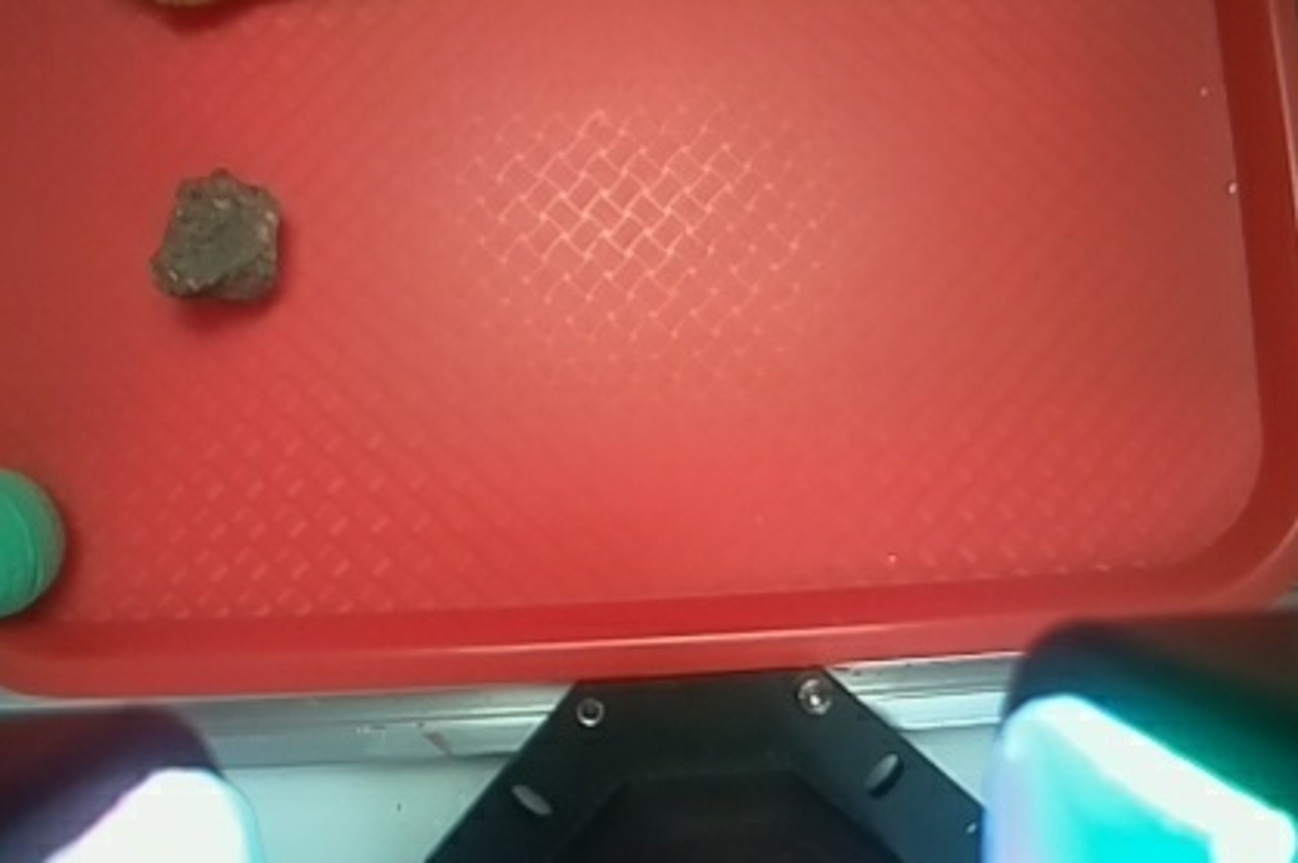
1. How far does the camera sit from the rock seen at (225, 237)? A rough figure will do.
about 27cm
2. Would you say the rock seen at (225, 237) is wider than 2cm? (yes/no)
yes
